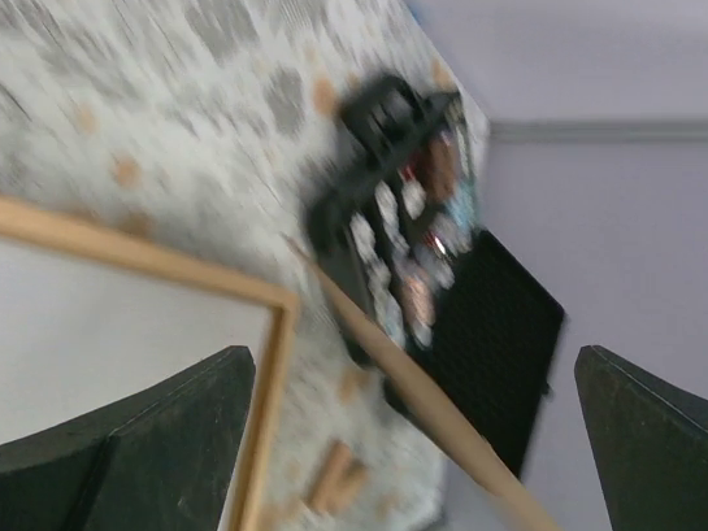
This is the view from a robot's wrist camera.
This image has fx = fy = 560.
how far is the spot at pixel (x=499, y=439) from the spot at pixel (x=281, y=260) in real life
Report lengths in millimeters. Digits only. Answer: 367
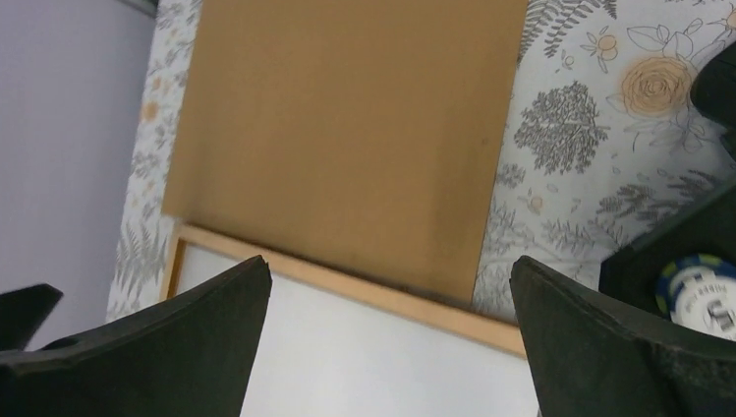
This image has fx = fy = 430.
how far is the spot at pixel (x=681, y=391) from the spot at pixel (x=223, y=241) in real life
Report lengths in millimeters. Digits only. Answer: 421
